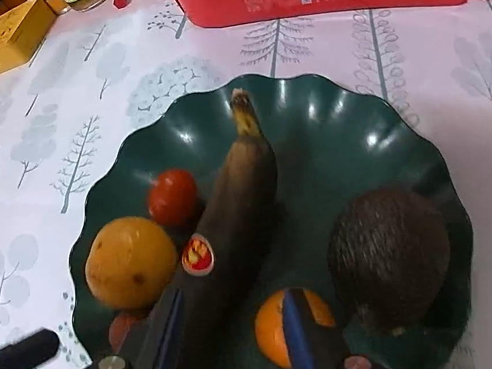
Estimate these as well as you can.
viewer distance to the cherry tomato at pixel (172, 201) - 0.21 metres
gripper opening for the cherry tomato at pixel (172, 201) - 0.03 metres
